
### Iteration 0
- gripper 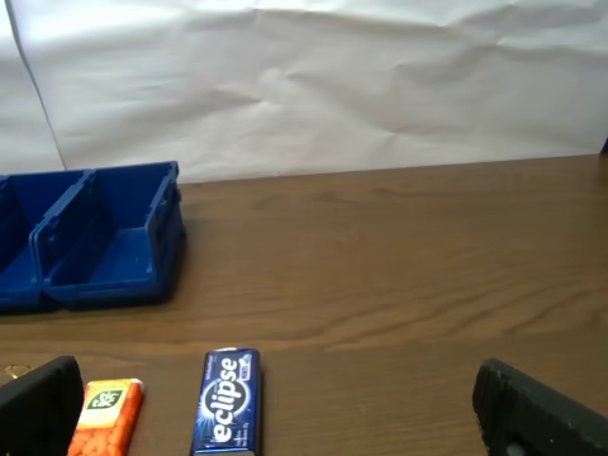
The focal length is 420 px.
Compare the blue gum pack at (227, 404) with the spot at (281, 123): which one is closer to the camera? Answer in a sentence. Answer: Of the blue gum pack at (227, 404) and the spot at (281, 123), the one in front from the camera's view is the blue gum pack at (227, 404).

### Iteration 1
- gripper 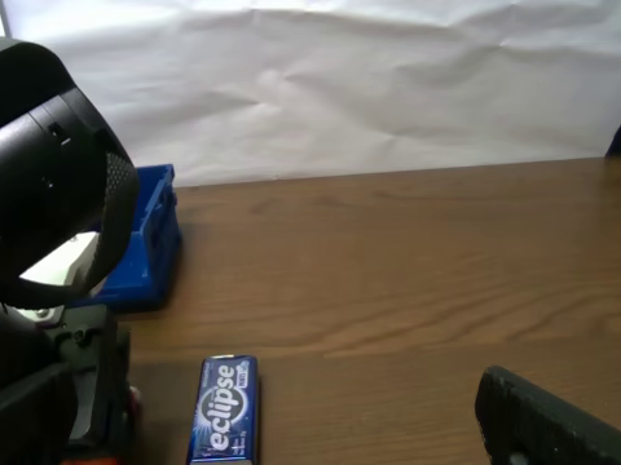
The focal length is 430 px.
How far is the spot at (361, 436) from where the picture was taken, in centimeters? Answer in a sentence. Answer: From the lens, the spot at (361, 436) is about 26.7 centimetres away.
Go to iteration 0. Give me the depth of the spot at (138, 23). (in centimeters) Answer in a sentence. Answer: In camera coordinates, the spot at (138, 23) has a depth of 48.4 centimetres.
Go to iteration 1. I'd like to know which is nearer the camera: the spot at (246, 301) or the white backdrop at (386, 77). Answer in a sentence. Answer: Of the white backdrop at (386, 77) and the spot at (246, 301), the one nearer the lens is the spot at (246, 301).
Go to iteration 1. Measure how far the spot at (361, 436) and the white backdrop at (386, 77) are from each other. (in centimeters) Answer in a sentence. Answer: The distance separating the spot at (361, 436) and the white backdrop at (386, 77) is roughly 43.9 centimetres.
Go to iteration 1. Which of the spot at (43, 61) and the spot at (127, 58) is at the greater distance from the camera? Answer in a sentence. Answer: Checking the spot at (43, 61) against the spot at (127, 58), the farther from the camera turns out to be the spot at (127, 58).
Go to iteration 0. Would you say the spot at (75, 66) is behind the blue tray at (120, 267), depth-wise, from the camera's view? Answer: yes
